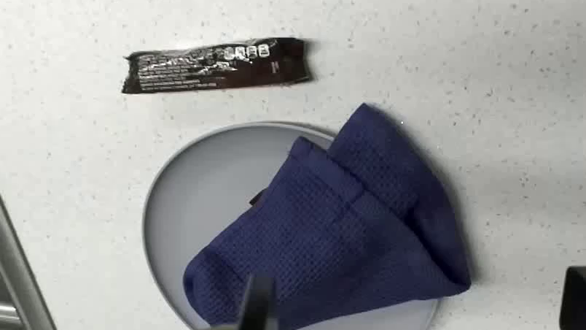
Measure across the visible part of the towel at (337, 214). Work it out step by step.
Actual size ≈ 18.4 cm
Edges: (209, 243), (444, 191)
Size in the image = √((444 − 209)² + (243 − 191)²) = 241 px
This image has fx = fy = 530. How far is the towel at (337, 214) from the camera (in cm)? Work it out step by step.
Depth = focal length × actual size / size in the image = 530 × 18.4 / 241 = 40.5 cm
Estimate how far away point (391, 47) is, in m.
0.360
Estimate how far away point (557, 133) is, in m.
0.363
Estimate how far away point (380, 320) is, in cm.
47.6
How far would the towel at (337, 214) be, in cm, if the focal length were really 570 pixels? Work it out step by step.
Depth = focal length × actual size / size in the image = 570 × 18.4 / 241 = 43.5 cm
